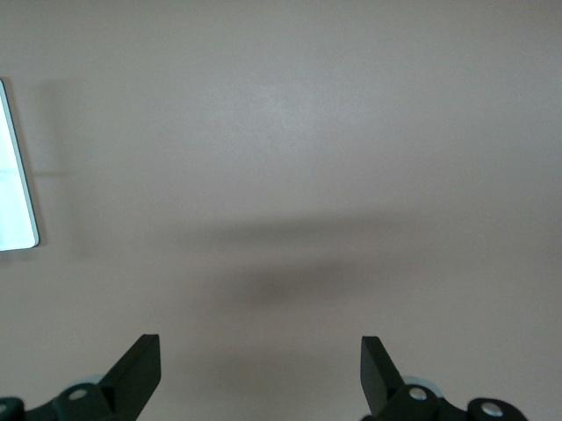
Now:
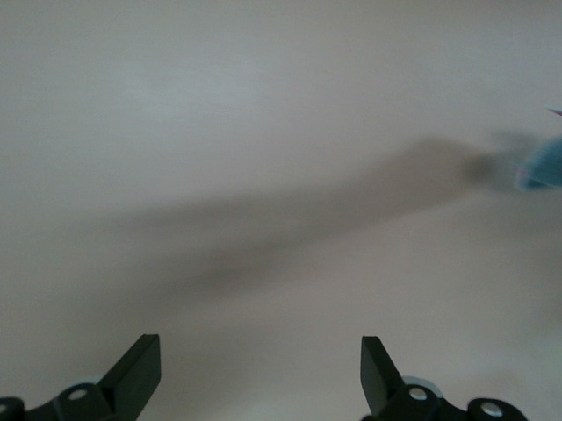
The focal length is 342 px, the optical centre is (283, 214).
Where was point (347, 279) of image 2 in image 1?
[454, 300]
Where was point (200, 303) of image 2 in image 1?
[305, 306]
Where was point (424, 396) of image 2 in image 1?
on the gripper
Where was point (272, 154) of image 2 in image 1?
[387, 169]
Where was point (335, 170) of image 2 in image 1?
[450, 187]
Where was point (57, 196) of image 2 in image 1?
[194, 197]
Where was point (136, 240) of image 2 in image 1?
[254, 242]
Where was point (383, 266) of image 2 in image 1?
[496, 291]
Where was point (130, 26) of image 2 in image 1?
[268, 52]
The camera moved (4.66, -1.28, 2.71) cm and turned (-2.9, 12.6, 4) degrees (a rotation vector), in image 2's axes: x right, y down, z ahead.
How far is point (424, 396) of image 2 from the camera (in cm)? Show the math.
Same point in image 1: it moves with the camera, so can't triangulate
Depth ≈ 10.1 cm
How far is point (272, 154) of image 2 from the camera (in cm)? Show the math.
Same point in image 1: (387, 169)
Lens distortion: small
Corrected for the turn = (387, 169) rotated by (2.9, -12.6, -4) degrees = (306, 149)
Disparity in x = 306 - 272 = 34 px
Pixels from centre = 306 - 283 = 23 px
Depth = (focal length · move right - pixels from centre · move ahead) / disparity = (342 · 4.66 - 23 · 2.71) / 34 = (1593.72 - 62.33) / 34 = 1531.39 / 34 = 45.0 cm
